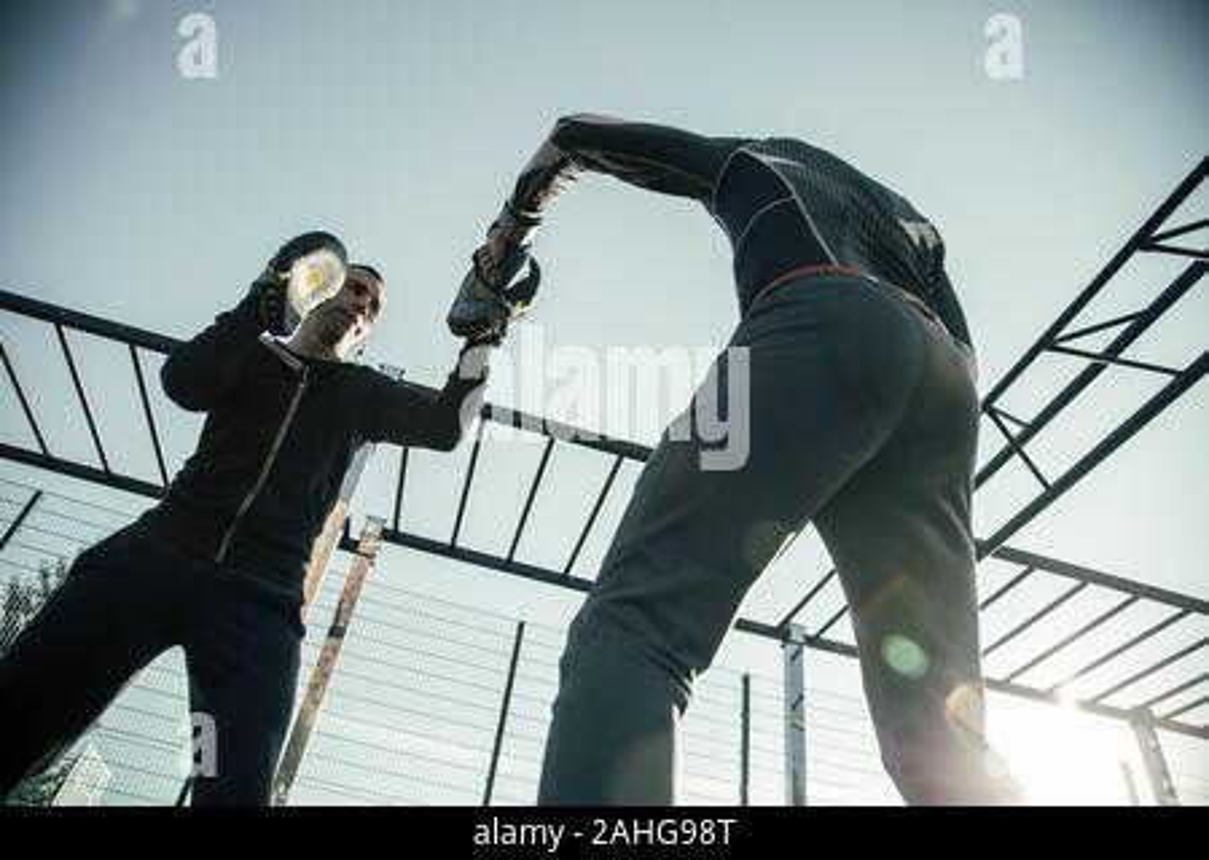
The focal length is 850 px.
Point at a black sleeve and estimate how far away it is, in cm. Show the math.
Location: (621, 159)
Edge pixels: (525, 167), (742, 141)
Size in pixels = √((742 − 525)² + (167 − 141)²) = 219 px
True size ≈ 35.1 cm
Depth = focal length × true size ÷ size in pixels = 850 × 35.1 ÷ 219 = 136.2 cm
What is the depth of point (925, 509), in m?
1.107
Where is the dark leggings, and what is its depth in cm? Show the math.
Location: (726, 528)
Edge pixels: (630, 802), (941, 329)
Size in pixels = √((941 − 630)² + (802 − 329)²) = 566 px
True size ≈ 66.5 cm
Depth = focal length × true size ÷ size in pixels = 850 × 66.5 ÷ 566 = 99.9 cm
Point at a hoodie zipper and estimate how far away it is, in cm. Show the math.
Location: (264, 468)
Edge pixels: (218, 563), (307, 369)
Size in pixels = √((307 − 218)² + (563 − 369)²) = 213 px
True size ≈ 42.5 cm
Depth = focal length × true size ÷ size in pixels = 850 × 42.5 ÷ 213 = 169.6 cm
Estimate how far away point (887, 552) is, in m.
1.096
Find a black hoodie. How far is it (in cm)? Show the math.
Location: (286, 442)
Edge pixels: (143, 517), (479, 350)
Size in pixels = √((479 − 143)² + (517 − 350)²) = 375 px
True size ≈ 80.9 cm
Depth = focal length × true size ÷ size in pixels = 850 × 80.9 ÷ 375 = 183.4 cm
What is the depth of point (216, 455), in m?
1.781
